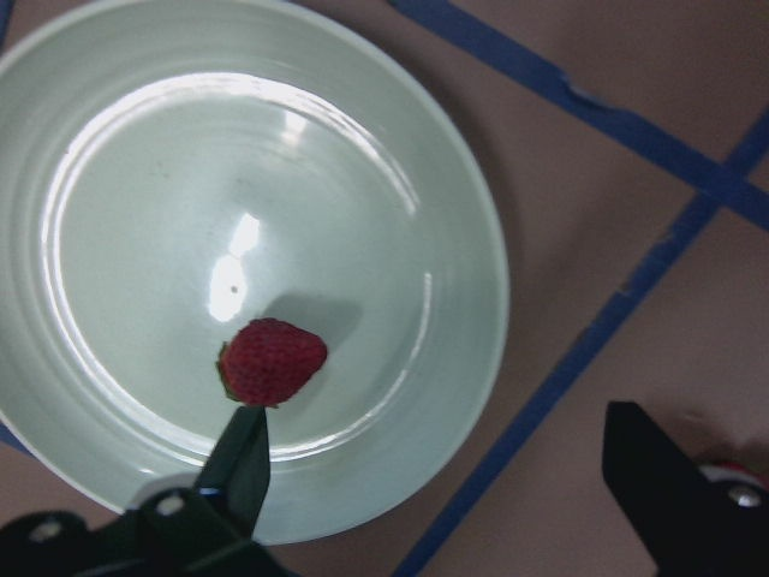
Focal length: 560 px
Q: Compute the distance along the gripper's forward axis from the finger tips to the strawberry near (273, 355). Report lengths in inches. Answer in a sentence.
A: Along the tool axis, the strawberry near (273, 355) sits beyond the tool tip by 1.1 in.
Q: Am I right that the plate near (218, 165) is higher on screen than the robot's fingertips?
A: Yes.
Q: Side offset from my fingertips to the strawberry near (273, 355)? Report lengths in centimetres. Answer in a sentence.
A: The lateral shift required before the jaws line up with the strawberry near (273, 355) is 5.2 cm left.
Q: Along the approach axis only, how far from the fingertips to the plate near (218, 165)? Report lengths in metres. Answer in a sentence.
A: Measured along the approach axis, the fingertips are short of the plate near (218, 165) by 0.042 m.
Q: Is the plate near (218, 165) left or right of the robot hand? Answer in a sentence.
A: Relative to my fingers, the plate near (218, 165) is on my left.
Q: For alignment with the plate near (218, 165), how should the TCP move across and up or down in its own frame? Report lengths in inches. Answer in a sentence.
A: In the gripper's own frame, pointing the fingers straight at the plate near (218, 165) calls for a shift of 2.8 in left and 2.8 in up.
